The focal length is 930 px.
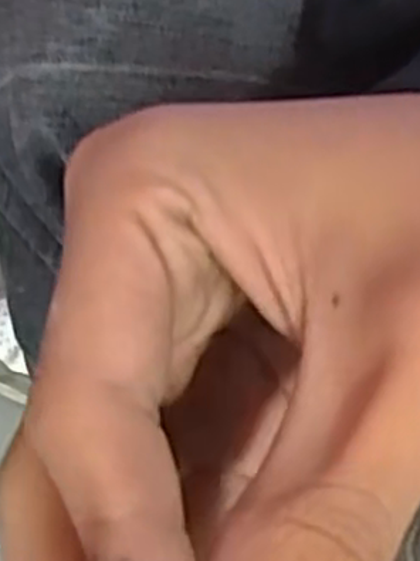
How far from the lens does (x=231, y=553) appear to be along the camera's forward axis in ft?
0.390

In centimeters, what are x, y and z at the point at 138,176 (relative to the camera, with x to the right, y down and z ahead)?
(-1.1, -1.6, 14.1)

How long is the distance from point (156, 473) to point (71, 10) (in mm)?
131

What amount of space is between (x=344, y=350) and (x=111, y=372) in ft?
0.109

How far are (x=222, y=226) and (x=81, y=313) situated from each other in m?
0.025

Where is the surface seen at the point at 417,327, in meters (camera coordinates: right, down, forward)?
(0.028, 0.006, 0.128)

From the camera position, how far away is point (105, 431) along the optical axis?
12.6 cm

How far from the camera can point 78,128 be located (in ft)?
0.743

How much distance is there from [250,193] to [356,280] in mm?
21

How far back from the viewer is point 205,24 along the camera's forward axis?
219 mm

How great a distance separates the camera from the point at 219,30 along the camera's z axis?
220 millimetres

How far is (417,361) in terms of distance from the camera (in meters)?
0.127

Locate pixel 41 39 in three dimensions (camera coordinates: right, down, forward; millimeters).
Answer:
(-41, -59, 221)

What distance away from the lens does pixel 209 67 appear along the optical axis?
0.219 metres

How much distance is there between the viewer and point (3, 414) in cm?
73.8

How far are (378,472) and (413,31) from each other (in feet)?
0.341

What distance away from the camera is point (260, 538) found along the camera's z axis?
0.391 ft
